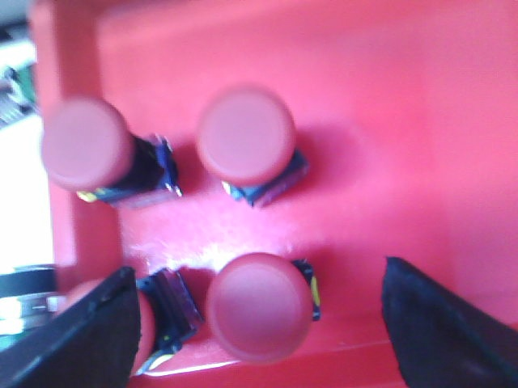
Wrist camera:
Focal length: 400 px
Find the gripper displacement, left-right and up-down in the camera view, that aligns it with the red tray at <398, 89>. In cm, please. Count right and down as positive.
(7.5, -4.2)
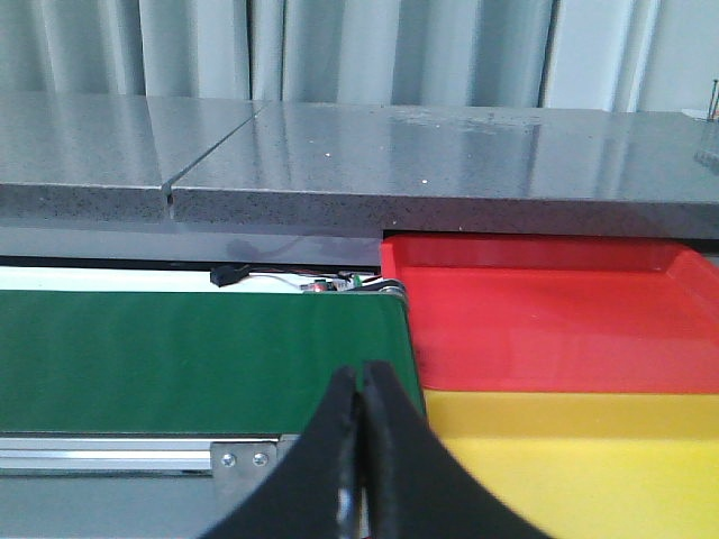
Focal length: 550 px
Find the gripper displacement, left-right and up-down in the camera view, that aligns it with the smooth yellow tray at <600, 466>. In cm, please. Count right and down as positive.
(15.0, 17.8)
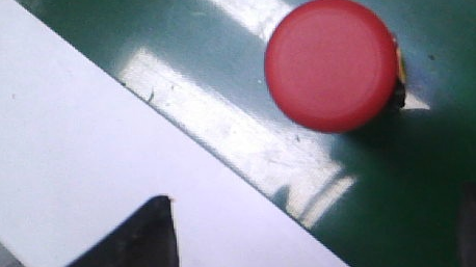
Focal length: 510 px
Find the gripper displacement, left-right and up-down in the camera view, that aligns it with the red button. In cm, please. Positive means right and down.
(0.1, -3.6)
